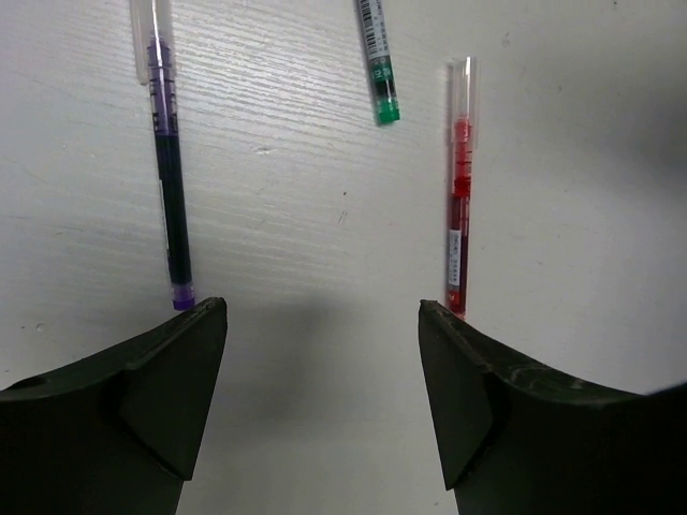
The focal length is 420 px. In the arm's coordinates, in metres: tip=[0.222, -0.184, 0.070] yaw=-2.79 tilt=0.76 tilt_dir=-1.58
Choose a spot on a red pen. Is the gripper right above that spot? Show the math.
Red pen: at (458, 193)
Where the gripper would land: (286, 275)
Gap right in the image ≈ 0.087 m
Gap up in the image ≈ 0.039 m
Image right, in the arm's axes = (cos(yaw), sin(yaw)) = (cos(-2.79), sin(-2.79)) = (-0.939, -0.344)
Image up, in the arm's axes = (-sin(yaw), cos(yaw)) = (0.344, -0.939)
Move = gap right × image right + gap up × image up = 0.087 × (-0.939, -0.344) + 0.039 × (0.344, -0.939) = (-0.068, -0.067) m
Goal = tip + move = (0.222, -0.184) + (-0.068, -0.067) = (0.154, -0.251) m
Distance to move = √((-0.068)² + (-0.067)²) = 0.095 m
Lined up (within 0.02 m)? 0.095 ≥ 0.02, so no
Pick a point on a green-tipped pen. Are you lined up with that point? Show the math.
Green-tipped pen: at (378, 64)
Where the gripper would land: (286, 275)
Gap right in the image ≈ 0.042 m
Gap up in the image ≈ 0.097 m
Image right, in the arm's axes = (cos(yaw), sin(yaw)) = (cos(-2.79), sin(-2.79)) = (-0.939, -0.344)
Image up, in the arm's axes = (-sin(yaw), cos(yaw)) = (0.344, -0.939)
Move = gap right × image right + gap up × image up = 0.042 × (-0.939, -0.344) + 0.097 × (0.344, -0.939) = (-0.006, -0.106) m
Goal = tip + move = (0.222, -0.184) + (-0.006, -0.106) = (0.216, -0.290) m
Distance to move = √((-0.006)² + (-0.106)²) = 0.106 m
Lined up (within 0.02 m)? 0.106 ≥ 0.02, so no
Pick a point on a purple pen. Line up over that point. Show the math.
Purple pen: at (166, 161)
Where the gripper would land: (286, 275)
Gap right in the image ≈ -0.051 m
Gap up in the image ≈ 0.054 m
Image right, in the arm's axes = (cos(yaw), sin(yaw)) = (cos(-2.79), sin(-2.79)) = (-0.939, -0.344)
Image up, in the arm's axes = (-sin(yaw), cos(yaw)) = (0.344, -0.939)
Move = gap right × image right + gap up × image up = -0.051 × (-0.939, -0.344) + 0.054 × (0.344, -0.939) = (0.066, -0.033) m
Goal = tip + move = (0.222, -0.184) + (0.066, -0.033) = (0.288, -0.217) m
Distance to move = √(0.066² + (-0.033)²) = 0.074 m
Lined up already (within 0.02 m)? 0.074 ≥ 0.02, so no
